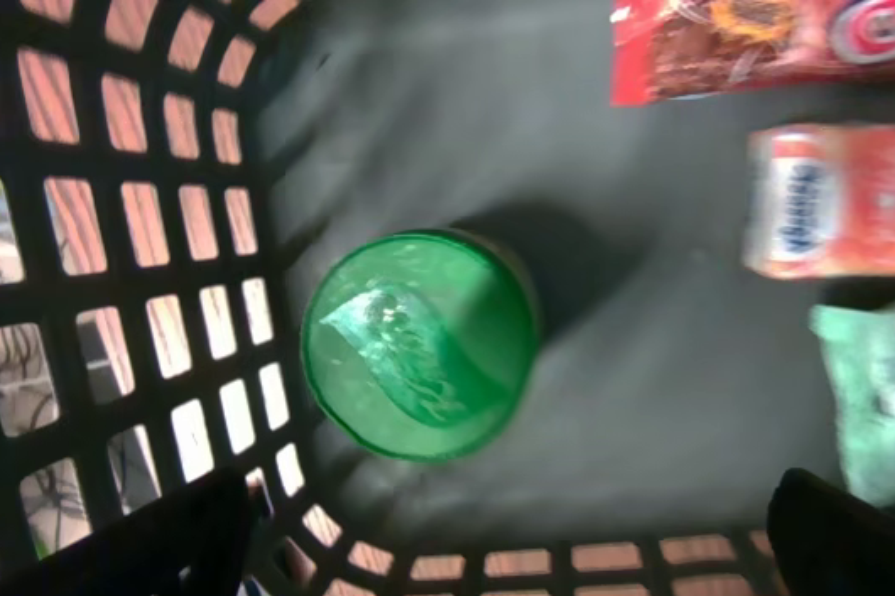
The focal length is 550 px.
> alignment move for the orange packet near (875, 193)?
Right 0.129 metres, then up 0.024 metres
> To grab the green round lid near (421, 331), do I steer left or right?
Left
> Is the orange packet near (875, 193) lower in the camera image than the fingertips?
Nope
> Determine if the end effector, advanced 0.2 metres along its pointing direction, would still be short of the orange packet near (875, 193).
Nope
